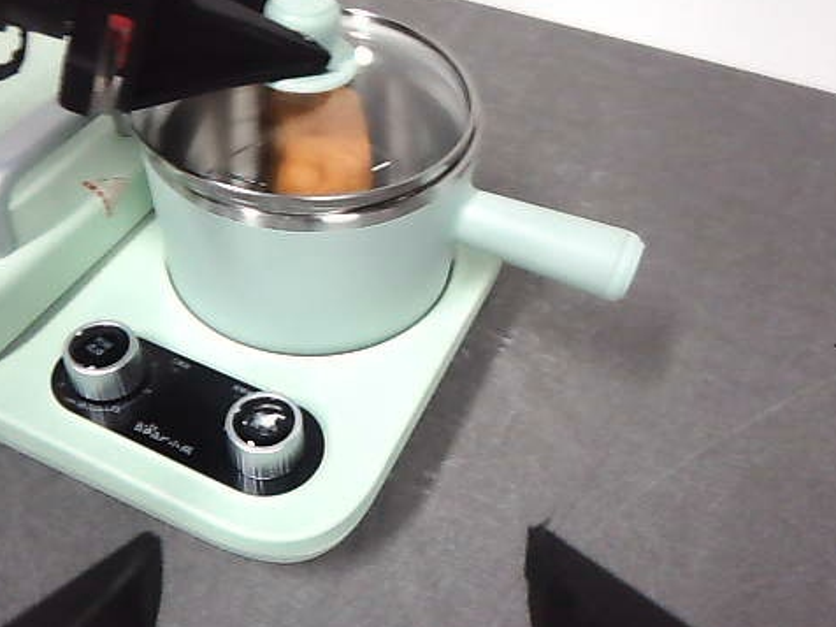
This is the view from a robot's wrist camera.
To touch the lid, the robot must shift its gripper 27 millimetres to the left, 34 millimetres up and 267 millimetres forward.
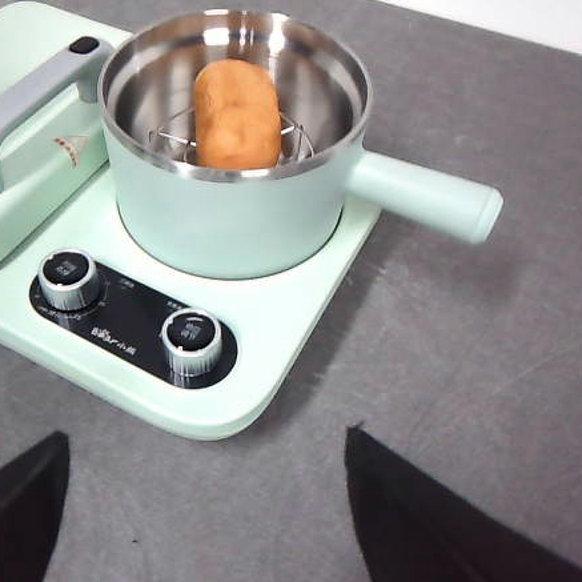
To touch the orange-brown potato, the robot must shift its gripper 16 millimetres to the right, 57 millimetres up and 255 millimetres forward.
